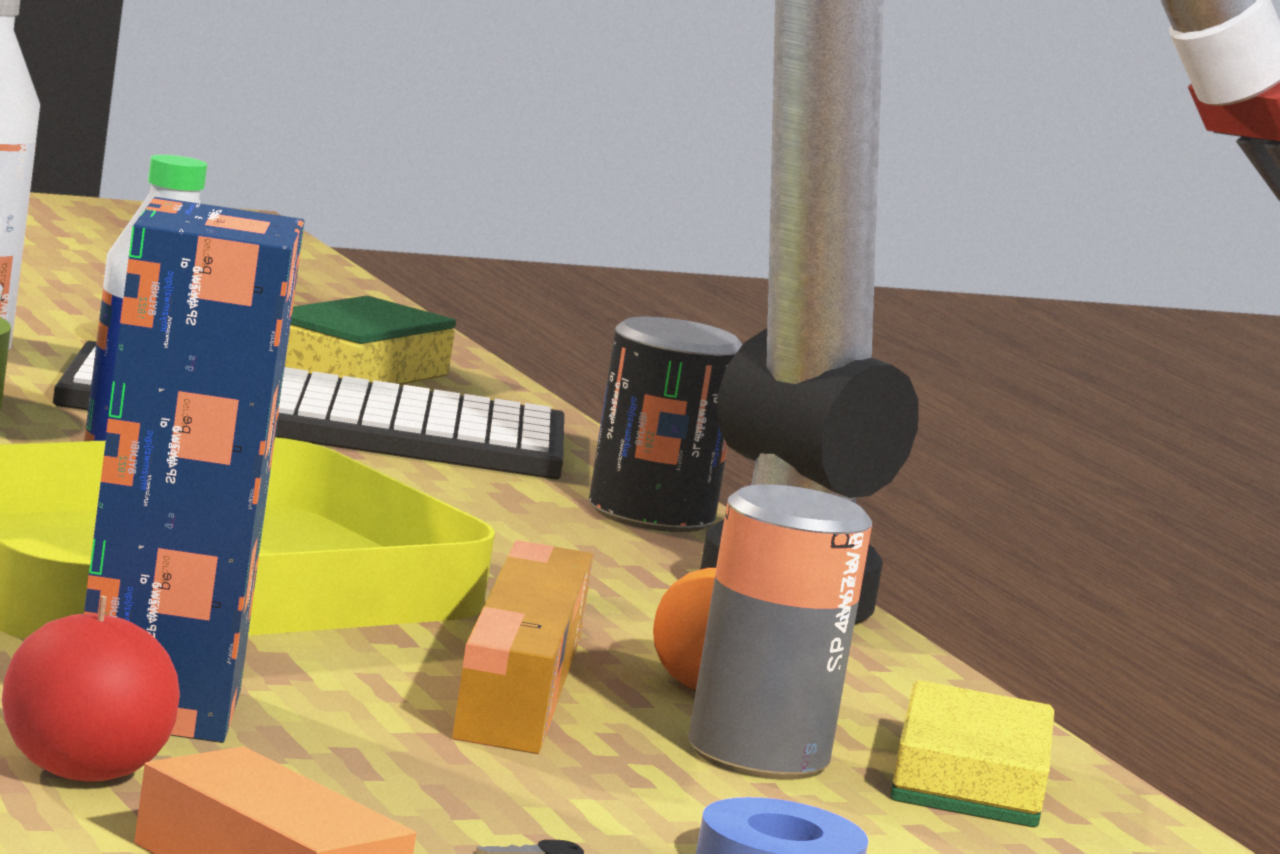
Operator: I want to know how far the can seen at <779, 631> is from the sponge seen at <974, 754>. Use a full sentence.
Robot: The segment joining the can seen at <779, 631> and the sponge seen at <974, 754> has a length of 0.10 m.
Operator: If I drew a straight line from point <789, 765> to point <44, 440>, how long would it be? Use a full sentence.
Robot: The estimated distance from point <44, 440> to point <789, 765> is 0.58 m.
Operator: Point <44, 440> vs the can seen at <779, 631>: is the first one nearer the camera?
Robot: no
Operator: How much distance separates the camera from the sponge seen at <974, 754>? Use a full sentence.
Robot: The sponge seen at <974, 754> lies at roughly 1.57 m from the camera.
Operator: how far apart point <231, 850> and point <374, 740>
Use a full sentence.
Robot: The distance from point <231, 850> to point <374, 740> is 0.22 m.
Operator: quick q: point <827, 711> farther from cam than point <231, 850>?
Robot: yes
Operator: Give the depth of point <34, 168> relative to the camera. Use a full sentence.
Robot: In camera coordinates, point <34, 168> has a depth of 3.46 m.
